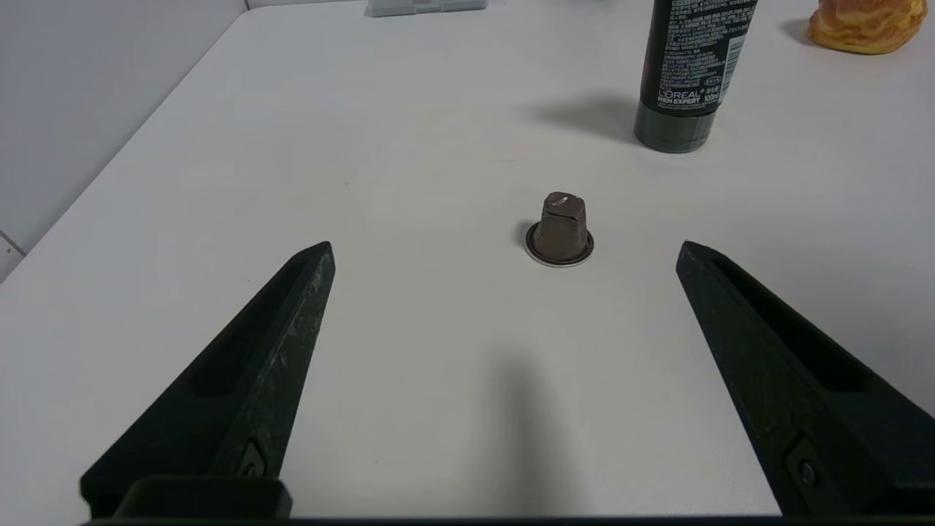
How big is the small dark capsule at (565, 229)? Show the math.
Actual size ≈ 4.4 cm
Endpoints: (548, 264), (581, 198)
Size in pixels = sqrt((581 - 548)^2 + (264 - 198)^2) = 74 px
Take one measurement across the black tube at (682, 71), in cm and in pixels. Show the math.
Actual size ≈ 5.6 cm
Endpoints: (644, 65), (729, 79)
Size in pixels = sqrt((729 - 644)^2 + (79 - 65)^2) = 86 px
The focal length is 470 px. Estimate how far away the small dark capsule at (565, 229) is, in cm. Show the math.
Distance = focal length * actual size / size in pixels = 470 * 4.4 / 74 = 27.9 cm
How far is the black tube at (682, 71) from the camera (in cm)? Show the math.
Distance = focal length * actual size / size in pixels = 470 * 5.6 / 86 = 30.6 cm
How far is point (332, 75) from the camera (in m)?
0.491
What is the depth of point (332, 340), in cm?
26.1
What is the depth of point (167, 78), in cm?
49.0
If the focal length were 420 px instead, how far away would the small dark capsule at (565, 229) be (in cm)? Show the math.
Distance = focal length * actual size / size in pixels = 420 * 4.4 / 74 = 25.0 cm
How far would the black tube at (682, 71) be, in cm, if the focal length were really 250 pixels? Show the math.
Distance = focal length * actual size / size in pixels = 250 * 5.6 / 86 = 16.3 cm
